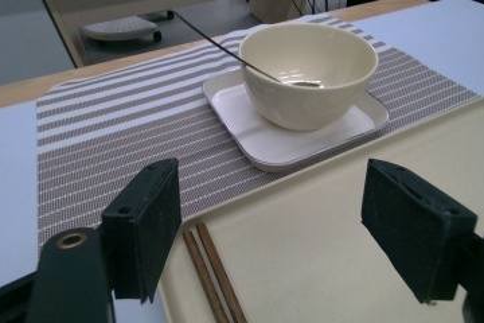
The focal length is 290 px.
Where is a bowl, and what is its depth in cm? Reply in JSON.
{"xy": [315, 53], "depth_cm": 29.8}
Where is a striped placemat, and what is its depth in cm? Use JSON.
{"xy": [127, 117], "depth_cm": 30.3}
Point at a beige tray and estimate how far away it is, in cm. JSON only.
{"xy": [312, 273], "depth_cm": 18.4}
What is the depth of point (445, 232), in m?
0.067
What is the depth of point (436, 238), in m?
0.069
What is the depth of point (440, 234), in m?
0.068
